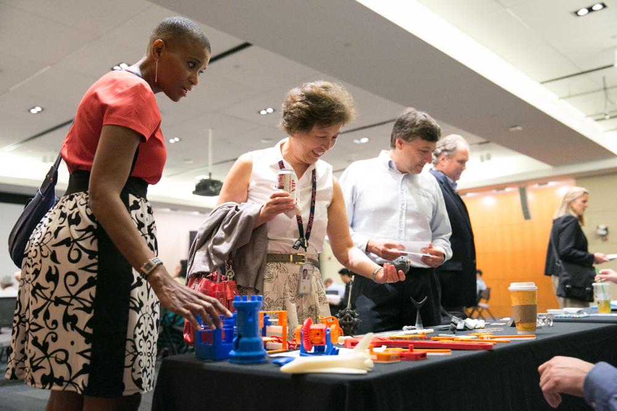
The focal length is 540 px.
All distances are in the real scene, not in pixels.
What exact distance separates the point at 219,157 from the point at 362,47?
552 cm

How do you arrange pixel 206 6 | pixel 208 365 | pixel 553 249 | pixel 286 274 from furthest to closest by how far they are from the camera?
pixel 553 249 → pixel 206 6 → pixel 286 274 → pixel 208 365

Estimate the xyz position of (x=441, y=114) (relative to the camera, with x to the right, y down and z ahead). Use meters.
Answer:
(1.71, -1.17, 6.95)

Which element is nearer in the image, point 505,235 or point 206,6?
point 206,6

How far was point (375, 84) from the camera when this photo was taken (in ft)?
19.4

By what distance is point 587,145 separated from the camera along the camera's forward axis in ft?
28.2

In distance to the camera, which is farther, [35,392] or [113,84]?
[35,392]

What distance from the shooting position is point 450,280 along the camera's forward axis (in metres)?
2.65

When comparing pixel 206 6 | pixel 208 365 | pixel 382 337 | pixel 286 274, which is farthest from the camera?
pixel 206 6

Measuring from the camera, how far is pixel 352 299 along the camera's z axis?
2.26 meters

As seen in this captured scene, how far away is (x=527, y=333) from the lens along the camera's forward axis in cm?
155

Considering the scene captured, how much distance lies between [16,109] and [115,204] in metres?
7.12

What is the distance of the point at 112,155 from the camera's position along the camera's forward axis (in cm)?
110

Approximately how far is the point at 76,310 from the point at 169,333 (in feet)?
16.3

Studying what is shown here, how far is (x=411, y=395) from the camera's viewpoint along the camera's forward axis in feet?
2.99

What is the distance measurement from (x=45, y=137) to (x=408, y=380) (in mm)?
8894

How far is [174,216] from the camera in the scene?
14.3 meters

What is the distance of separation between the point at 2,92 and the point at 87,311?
21.5ft

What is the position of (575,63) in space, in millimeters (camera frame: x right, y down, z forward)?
(3262, -1735, 6605)

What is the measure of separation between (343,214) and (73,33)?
430 cm

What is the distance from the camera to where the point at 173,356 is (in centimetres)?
116

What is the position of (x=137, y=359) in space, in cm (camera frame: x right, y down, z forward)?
(-36, 32, 112)

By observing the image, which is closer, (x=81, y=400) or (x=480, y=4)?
(x=81, y=400)
